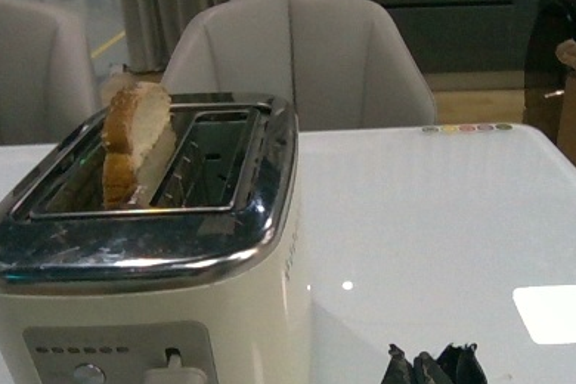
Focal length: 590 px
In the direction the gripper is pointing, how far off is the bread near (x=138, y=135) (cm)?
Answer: Approximately 24.1 centimeters.
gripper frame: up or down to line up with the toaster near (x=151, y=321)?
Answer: The gripper should go down.
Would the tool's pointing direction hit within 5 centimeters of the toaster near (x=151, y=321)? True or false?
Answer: false
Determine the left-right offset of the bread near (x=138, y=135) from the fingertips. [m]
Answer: Close to 0.125 meters left.
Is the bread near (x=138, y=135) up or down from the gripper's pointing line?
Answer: Move the gripper down.
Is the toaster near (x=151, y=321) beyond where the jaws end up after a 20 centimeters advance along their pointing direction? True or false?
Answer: false
